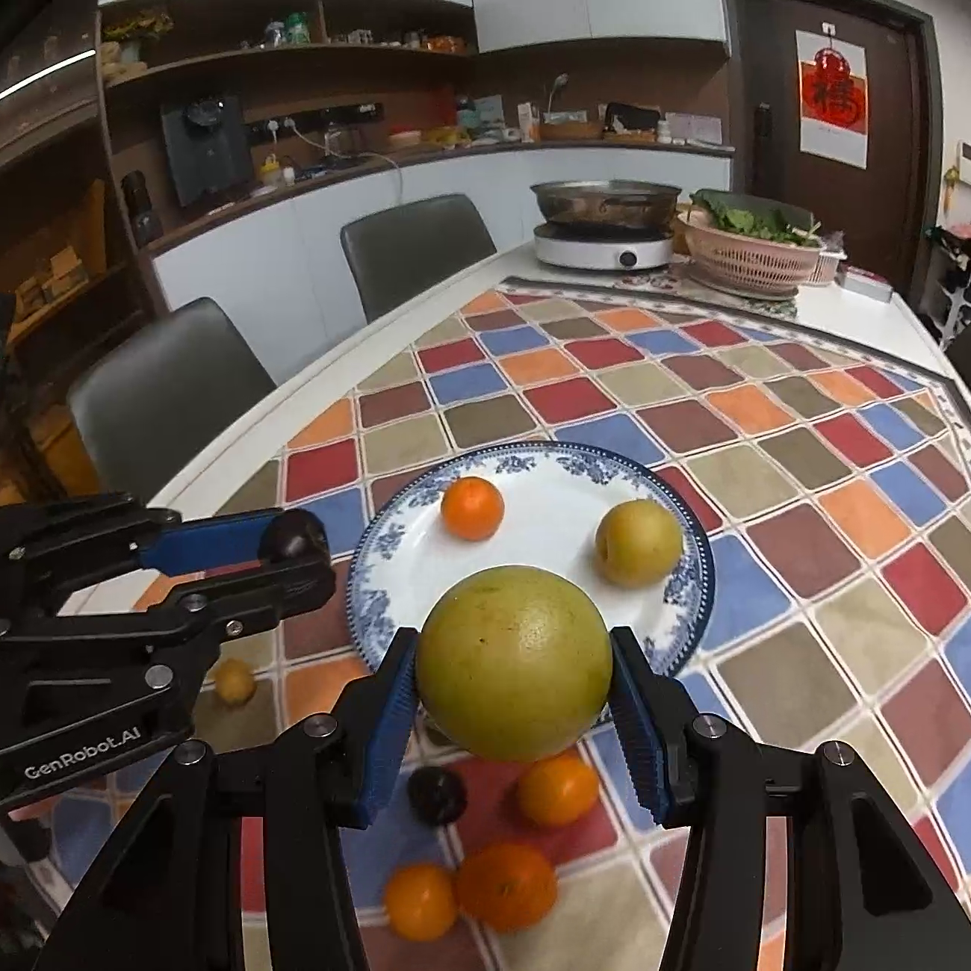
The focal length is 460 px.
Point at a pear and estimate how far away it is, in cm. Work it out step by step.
Pixel: (638, 542)
Edges: (636, 499), (642, 588)
Span in pixels = √((642 - 636)² + (588 - 499)²) = 89 px
True span ≈ 4.8 cm
Distance from the camera = focal length × true span / span in pixels = 460 × 4.8 / 89 = 24.8 cm
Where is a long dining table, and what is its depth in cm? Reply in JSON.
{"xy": [843, 477], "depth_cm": 30.7}
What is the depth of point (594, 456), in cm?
32.7
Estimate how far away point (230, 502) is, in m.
0.357
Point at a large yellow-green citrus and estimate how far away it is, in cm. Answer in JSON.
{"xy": [513, 661], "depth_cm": 8.4}
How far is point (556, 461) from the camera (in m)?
0.331
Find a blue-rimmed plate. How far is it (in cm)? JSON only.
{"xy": [386, 546], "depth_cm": 28.9}
